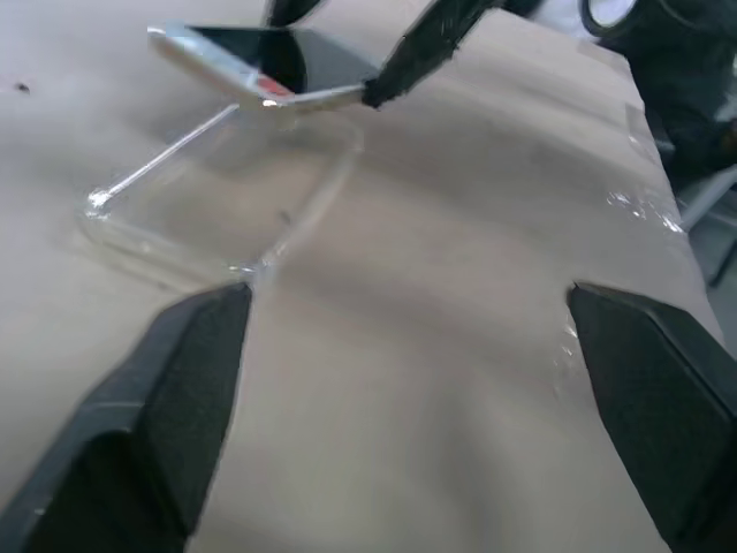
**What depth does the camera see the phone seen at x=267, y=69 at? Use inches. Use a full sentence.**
Along the camera's viewing axis, the phone seen at x=267, y=69 is 6.4 in out.

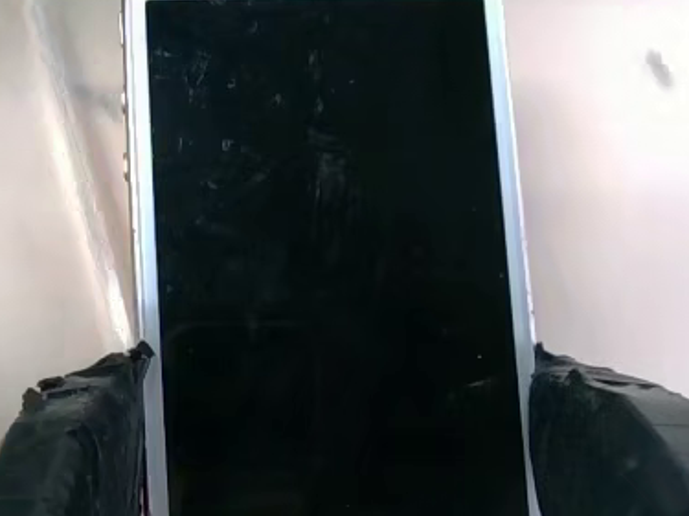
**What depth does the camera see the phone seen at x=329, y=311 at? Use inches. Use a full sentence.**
Along the camera's viewing axis, the phone seen at x=329, y=311 is 3.9 in out.

